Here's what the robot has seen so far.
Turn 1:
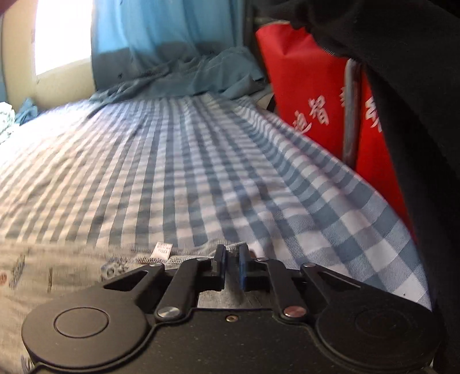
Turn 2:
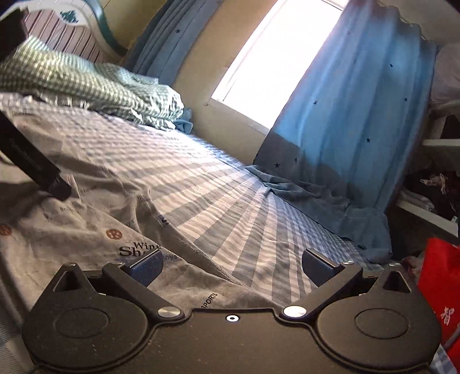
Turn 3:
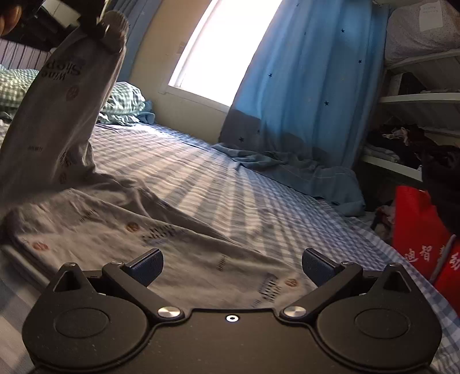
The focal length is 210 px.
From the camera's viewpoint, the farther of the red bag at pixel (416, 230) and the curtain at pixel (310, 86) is the curtain.
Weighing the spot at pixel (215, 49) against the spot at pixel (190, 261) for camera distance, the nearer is the spot at pixel (190, 261).
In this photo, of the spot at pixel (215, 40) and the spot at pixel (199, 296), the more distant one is the spot at pixel (215, 40).
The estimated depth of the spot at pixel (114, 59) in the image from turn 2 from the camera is 1241 millimetres.
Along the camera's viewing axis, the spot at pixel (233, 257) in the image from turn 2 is 302 millimetres out.
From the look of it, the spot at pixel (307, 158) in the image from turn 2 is 1324 millimetres from the camera.
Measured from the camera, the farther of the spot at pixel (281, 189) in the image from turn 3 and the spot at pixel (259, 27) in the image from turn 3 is the spot at pixel (259, 27) in the image from turn 3.
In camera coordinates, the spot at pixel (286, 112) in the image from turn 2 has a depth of 1282 millimetres.
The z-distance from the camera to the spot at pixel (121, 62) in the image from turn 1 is 985 millimetres.
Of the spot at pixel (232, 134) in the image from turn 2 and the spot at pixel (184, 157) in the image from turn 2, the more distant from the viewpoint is the spot at pixel (232, 134) in the image from turn 2.
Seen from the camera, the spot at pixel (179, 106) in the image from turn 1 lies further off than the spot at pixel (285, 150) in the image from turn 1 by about 332 millimetres.
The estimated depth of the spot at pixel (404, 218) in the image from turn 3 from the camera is 530 millimetres.
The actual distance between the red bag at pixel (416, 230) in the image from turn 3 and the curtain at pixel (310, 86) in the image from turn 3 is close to 1208 millimetres.
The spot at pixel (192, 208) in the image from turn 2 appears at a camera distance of 373 millimetres.
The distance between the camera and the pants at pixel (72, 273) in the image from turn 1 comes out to 150 millimetres.
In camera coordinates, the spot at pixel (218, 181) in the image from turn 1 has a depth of 299 millimetres.
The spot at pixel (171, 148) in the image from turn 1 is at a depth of 388 millimetres.
